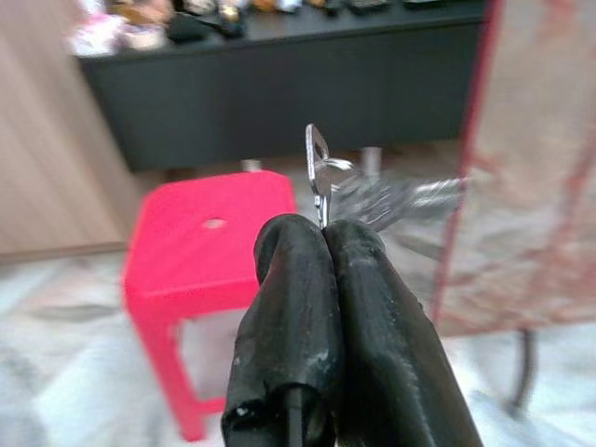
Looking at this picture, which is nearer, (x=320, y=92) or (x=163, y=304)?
(x=163, y=304)

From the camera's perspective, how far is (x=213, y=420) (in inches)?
30.30

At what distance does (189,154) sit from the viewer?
3.529 feet

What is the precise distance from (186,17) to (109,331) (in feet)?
2.696

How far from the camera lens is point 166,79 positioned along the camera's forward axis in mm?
924

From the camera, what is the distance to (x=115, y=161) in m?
1.038

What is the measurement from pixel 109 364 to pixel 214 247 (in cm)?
56.5

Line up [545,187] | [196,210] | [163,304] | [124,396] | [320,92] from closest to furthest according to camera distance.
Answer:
[545,187] → [163,304] → [196,210] → [124,396] → [320,92]

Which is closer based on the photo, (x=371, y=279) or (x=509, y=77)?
(x=371, y=279)

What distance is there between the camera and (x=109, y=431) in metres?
0.781

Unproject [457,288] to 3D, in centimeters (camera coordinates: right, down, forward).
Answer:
(23.2, 10.3, 53.9)

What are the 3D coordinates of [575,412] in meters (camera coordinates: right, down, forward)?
(0.545, 0.381, 0.726)

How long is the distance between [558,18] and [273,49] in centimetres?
67.9

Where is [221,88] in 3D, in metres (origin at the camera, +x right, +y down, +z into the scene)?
(-0.189, -0.325, 0.945)

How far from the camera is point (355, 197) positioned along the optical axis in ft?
0.427

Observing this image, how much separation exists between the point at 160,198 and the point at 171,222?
75 mm

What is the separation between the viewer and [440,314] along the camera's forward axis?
1.896 ft

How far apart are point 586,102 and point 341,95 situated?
2.188 ft

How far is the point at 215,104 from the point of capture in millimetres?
976

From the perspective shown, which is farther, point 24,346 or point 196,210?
point 24,346

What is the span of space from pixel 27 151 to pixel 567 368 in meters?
1.286

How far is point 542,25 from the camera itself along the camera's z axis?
1.034 ft

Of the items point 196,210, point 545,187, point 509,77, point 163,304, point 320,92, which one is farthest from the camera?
point 320,92
